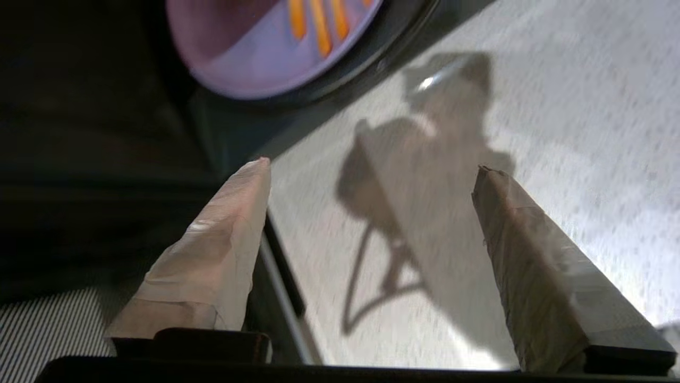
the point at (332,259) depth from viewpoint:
30cm
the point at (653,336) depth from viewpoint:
7cm
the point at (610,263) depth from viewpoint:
23cm
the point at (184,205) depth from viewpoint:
30cm
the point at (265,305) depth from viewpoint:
33cm
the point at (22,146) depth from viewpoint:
21cm
